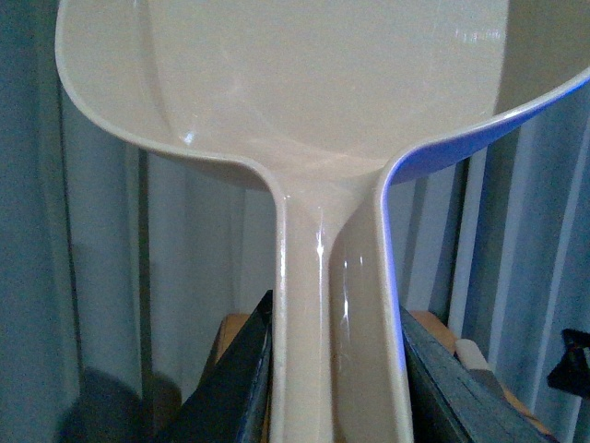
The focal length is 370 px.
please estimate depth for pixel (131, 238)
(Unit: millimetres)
657
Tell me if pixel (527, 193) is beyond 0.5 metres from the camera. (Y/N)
Y
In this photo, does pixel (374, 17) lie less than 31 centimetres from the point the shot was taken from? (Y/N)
Y
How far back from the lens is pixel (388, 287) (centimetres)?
7.9
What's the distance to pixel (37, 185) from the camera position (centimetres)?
57.5
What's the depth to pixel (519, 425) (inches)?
2.4
